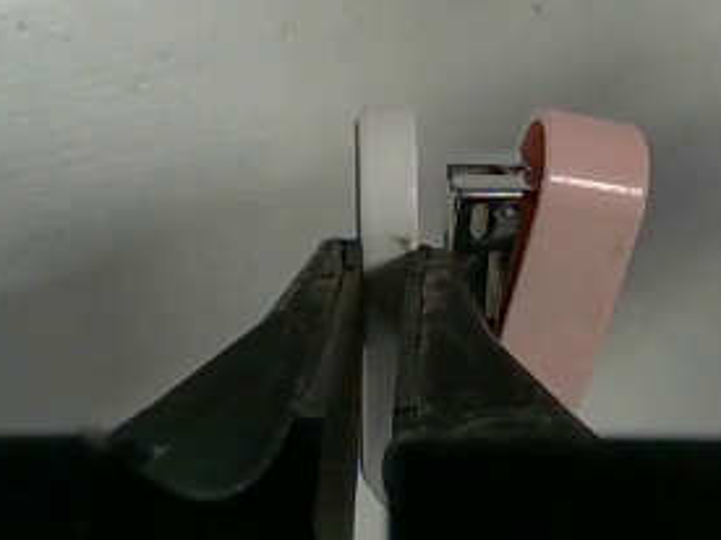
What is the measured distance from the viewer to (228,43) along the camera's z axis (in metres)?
0.29

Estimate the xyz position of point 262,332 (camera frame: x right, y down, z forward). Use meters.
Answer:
(-0.010, 0.006, 0.108)

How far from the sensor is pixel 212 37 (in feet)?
0.93

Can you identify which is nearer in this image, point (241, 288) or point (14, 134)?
point (14, 134)

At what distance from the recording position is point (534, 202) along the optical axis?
14.4 cm

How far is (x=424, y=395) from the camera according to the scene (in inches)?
3.58

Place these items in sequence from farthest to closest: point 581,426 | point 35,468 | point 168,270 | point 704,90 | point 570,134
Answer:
point 704,90 → point 168,270 → point 570,134 → point 581,426 → point 35,468

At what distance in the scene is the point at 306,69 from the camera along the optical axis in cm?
30.0

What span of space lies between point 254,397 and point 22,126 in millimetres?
198

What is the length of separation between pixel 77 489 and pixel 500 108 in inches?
11.91

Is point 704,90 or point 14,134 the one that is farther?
point 704,90

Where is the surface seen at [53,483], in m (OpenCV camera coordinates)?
(-0.011, 0.008, 0.040)

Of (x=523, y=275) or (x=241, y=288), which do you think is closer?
(x=523, y=275)

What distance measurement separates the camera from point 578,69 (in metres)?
0.34

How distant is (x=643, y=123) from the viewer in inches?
14.30

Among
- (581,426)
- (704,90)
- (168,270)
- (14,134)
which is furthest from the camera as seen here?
(704,90)

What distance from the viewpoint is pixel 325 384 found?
9.6cm

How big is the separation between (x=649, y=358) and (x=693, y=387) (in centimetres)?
2.9

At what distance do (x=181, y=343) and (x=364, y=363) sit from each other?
0.17 meters

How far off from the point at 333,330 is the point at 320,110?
20.3 cm

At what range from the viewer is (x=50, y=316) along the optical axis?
281 mm

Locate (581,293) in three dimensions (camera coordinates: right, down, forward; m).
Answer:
(0.033, 0.003, 0.150)
